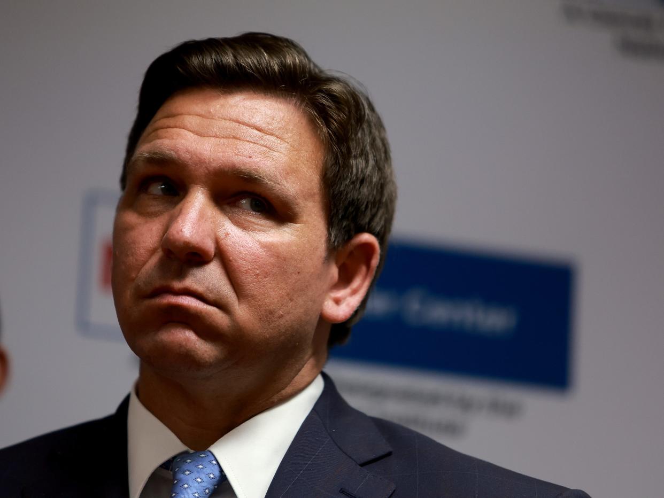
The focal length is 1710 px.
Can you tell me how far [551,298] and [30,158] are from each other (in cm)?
226

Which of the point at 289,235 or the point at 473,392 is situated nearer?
the point at 289,235

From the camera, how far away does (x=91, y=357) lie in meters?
6.32

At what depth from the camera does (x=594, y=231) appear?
739 centimetres

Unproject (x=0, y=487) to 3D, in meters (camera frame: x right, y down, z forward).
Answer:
(-0.86, 0.62, 4.43)

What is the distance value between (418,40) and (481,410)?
5.24ft

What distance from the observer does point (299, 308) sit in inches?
173

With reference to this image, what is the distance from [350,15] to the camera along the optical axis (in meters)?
7.14

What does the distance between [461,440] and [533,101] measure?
1.56 metres

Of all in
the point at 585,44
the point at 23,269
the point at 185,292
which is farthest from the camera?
the point at 585,44

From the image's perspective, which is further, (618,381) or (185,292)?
(618,381)

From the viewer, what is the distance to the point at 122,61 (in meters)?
6.70

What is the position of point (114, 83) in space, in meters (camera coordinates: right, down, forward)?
(-0.85, -0.65, 6.65)

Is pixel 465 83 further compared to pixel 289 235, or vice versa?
pixel 465 83

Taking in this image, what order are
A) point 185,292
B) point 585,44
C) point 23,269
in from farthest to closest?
1. point 585,44
2. point 23,269
3. point 185,292

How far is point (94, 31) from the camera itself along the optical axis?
21.9ft

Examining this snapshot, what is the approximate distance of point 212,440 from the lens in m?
4.43

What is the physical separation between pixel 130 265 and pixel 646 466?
353 cm

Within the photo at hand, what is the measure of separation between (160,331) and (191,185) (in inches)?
16.0

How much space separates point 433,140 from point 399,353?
0.94 metres

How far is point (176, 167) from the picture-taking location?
432cm

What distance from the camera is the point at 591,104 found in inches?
297

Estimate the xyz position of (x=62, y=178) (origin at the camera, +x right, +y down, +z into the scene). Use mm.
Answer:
(-1014, -266, 6426)
